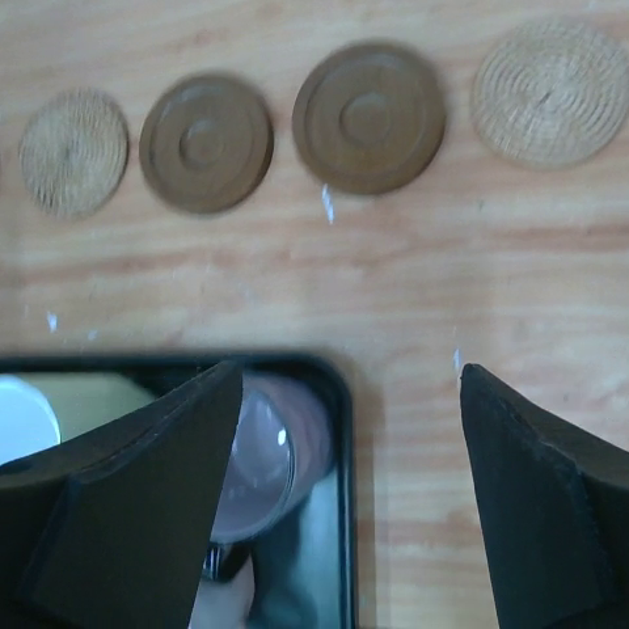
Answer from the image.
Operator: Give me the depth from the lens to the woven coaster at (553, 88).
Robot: 329 mm
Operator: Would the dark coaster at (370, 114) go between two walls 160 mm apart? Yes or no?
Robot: Yes
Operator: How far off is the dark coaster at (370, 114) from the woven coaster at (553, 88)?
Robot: 122 mm
